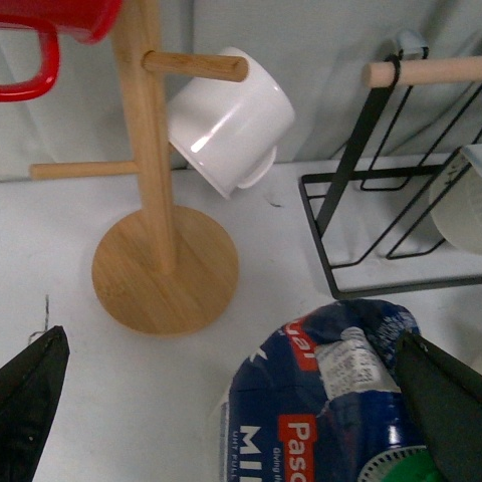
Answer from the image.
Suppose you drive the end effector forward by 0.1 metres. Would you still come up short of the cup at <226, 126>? Yes
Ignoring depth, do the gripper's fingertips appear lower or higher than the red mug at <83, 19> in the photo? Lower
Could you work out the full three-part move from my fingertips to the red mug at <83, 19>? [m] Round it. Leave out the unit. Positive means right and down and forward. (-0.04, -0.07, 0.07)
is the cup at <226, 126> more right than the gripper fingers Yes
